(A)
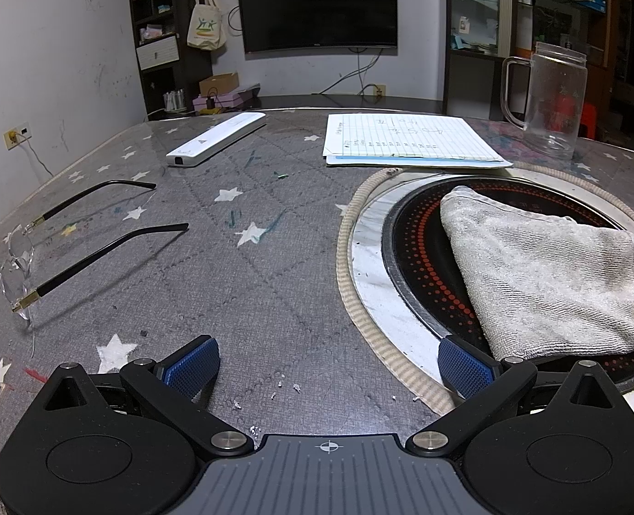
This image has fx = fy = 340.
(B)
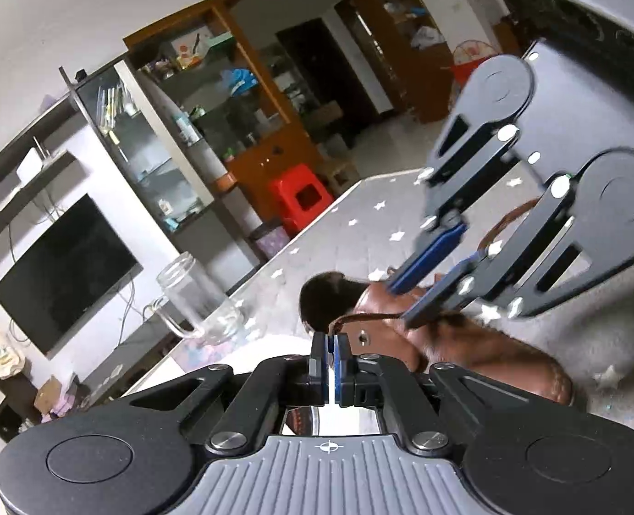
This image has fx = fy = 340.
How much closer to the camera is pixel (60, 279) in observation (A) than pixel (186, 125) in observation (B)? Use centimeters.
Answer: 185.7
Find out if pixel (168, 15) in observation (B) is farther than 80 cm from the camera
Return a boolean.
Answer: true
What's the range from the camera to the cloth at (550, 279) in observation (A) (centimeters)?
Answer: 16.9
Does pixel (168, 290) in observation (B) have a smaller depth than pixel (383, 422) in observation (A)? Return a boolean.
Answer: false
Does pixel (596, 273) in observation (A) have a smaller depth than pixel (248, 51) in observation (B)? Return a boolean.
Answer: true
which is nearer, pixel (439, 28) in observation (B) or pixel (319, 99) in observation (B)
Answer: pixel (439, 28) in observation (B)
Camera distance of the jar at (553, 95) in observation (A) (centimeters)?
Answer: 29.9
